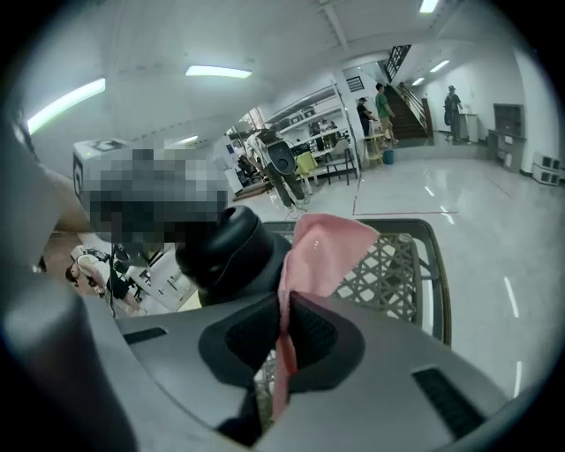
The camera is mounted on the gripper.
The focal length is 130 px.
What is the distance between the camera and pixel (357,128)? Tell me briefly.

The depth at pixel (357,128) is 2.26 m.

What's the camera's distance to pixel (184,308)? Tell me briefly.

Pixel (184,308) appears at a camera distance of 0.28 m.

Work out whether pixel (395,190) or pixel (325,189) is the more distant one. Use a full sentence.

In terms of distance to the camera, between pixel (395,190) and pixel (325,189) the larger belongs to pixel (325,189).

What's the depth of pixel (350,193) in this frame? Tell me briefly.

Along the camera's viewing axis, pixel (350,193) is 1.93 m out.

